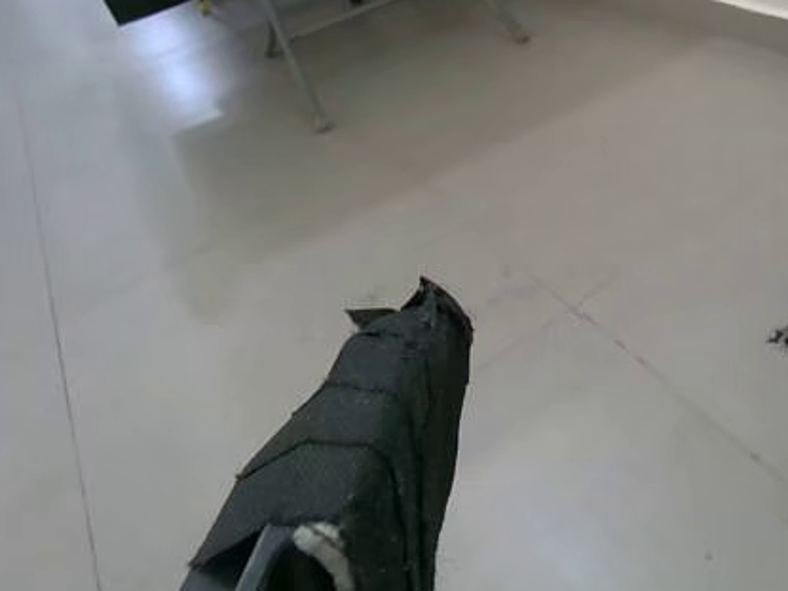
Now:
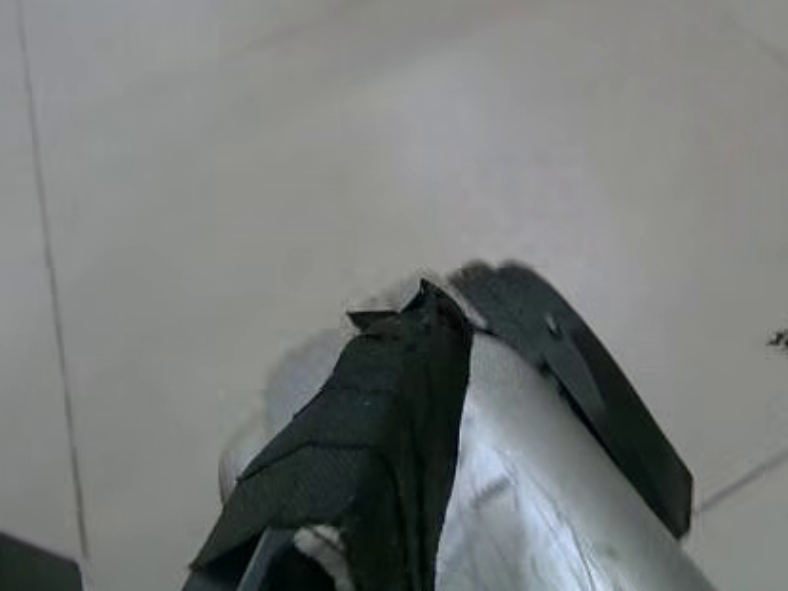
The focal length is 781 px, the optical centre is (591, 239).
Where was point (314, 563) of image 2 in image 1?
on the gripper
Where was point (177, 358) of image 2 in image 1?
out of view
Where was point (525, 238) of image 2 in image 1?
out of view
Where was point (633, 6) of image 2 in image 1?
[625, 438]
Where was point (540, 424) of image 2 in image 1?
out of view
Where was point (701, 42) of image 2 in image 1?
[689, 474]
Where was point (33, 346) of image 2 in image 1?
out of view
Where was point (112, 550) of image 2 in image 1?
out of view
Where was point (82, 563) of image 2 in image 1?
out of view
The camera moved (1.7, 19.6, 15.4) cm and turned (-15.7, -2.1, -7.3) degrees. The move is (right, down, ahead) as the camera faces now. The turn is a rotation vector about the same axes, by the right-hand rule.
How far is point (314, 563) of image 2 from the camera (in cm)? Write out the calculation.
Match in image 1: it moves with the camera, so can't triangulate
Estimated depth ≈ 6.1 cm
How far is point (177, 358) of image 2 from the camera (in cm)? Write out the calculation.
Match in image 1: out of view, so can't triangulate
Estimated depth ≈ 52.2 cm
